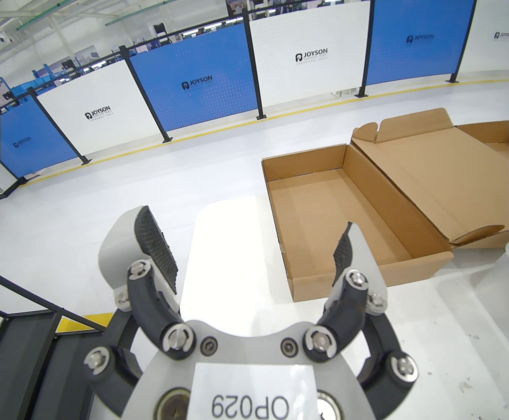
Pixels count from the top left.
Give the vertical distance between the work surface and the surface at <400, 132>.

7.2 centimeters.

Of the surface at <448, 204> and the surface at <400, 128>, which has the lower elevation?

The surface at <448, 204>.

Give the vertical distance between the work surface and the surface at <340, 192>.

0.0 centimeters.

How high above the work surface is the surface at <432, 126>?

7.9 centimeters.

